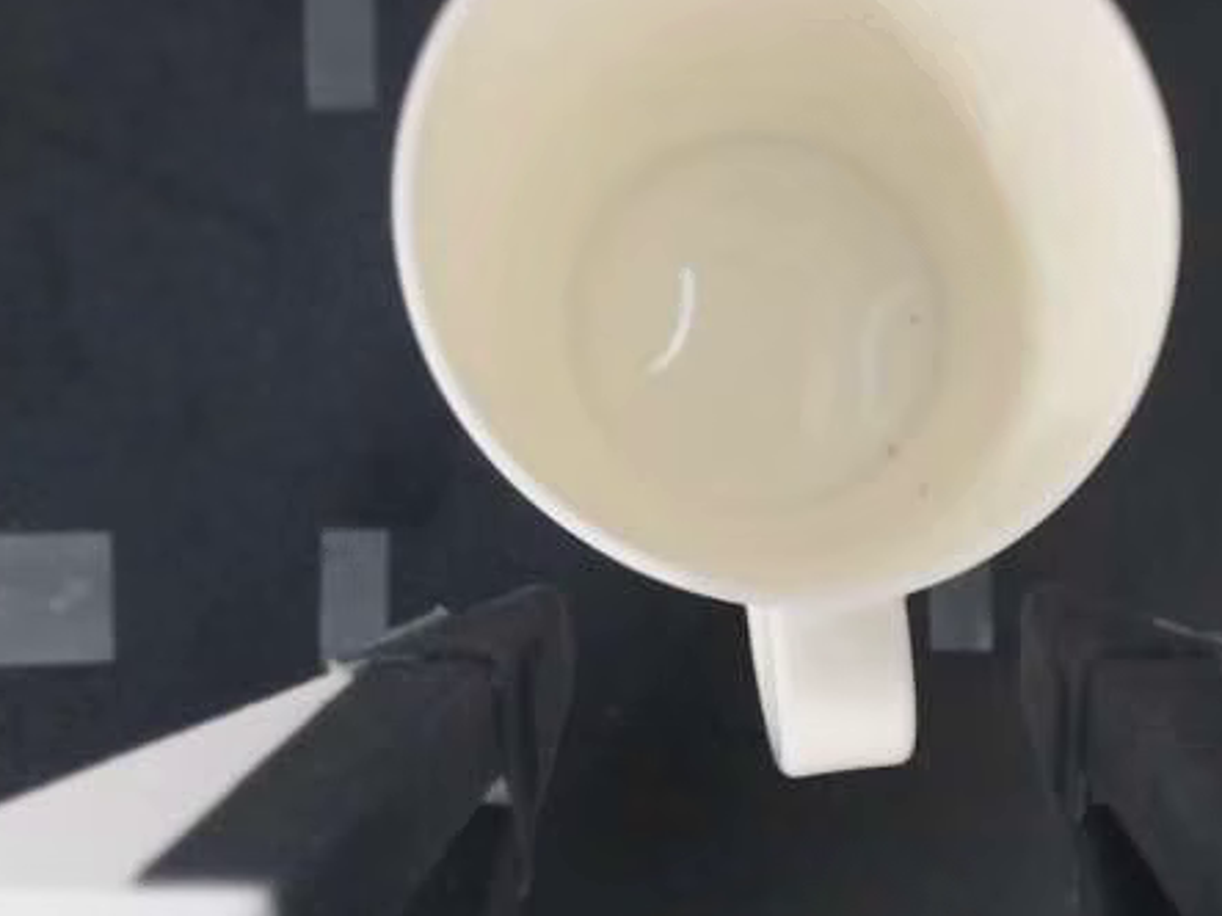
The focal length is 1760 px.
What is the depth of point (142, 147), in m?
0.254
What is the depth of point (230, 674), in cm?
25.6
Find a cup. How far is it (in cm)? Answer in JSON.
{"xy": [790, 244], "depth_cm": 25.8}
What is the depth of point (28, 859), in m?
0.073
